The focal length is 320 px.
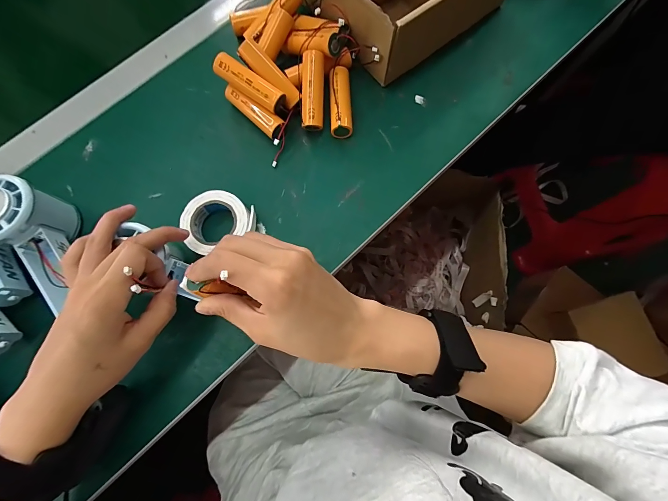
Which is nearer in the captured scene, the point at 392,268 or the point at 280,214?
the point at 280,214

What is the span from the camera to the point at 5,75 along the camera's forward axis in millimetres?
729

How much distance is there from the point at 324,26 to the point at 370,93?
7.7 centimetres

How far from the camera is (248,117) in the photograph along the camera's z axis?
1.074ft

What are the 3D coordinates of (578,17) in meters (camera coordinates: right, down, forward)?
(0.281, -0.268, 0.364)

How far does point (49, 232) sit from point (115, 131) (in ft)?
0.417

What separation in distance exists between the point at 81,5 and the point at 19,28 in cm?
18.6

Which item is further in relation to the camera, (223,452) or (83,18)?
(83,18)

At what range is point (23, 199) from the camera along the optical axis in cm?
25.5

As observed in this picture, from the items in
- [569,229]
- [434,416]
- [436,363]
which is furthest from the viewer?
[569,229]

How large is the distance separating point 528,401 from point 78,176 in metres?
0.452

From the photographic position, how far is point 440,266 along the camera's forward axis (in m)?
0.874

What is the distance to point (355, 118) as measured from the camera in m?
0.334

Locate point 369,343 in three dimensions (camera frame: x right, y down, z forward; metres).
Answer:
(0.024, 0.061, 0.208)

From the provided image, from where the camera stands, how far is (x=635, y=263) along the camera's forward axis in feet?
3.207

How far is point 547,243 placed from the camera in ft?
2.896

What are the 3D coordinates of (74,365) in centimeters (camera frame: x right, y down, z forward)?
(-16.0, 7.1, 19.5)

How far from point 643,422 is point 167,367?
349 mm

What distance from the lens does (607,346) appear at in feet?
2.430

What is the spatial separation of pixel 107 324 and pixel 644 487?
306mm

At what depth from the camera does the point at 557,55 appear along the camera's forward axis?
35.2cm

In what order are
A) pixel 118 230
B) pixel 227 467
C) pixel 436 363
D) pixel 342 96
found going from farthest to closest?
pixel 227 467 → pixel 342 96 → pixel 118 230 → pixel 436 363

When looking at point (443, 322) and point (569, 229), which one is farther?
point (569, 229)
